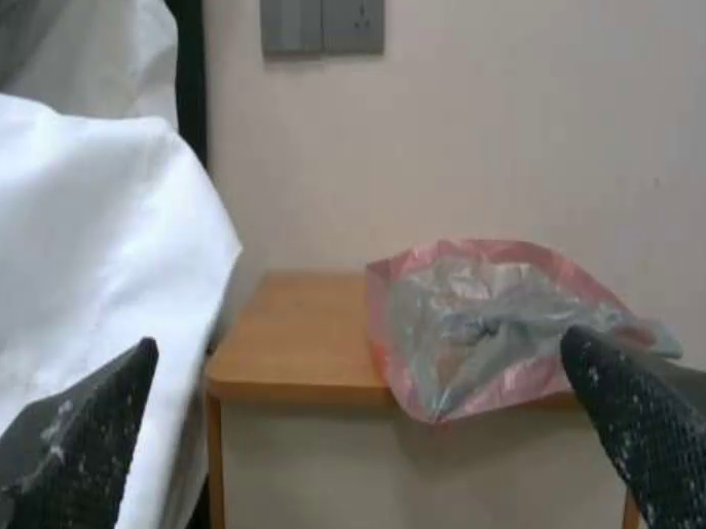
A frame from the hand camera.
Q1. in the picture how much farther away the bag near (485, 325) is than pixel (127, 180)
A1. Around 31.4 cm

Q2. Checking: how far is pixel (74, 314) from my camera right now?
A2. Around 15.9 cm

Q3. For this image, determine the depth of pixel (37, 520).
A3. Around 7.2 cm

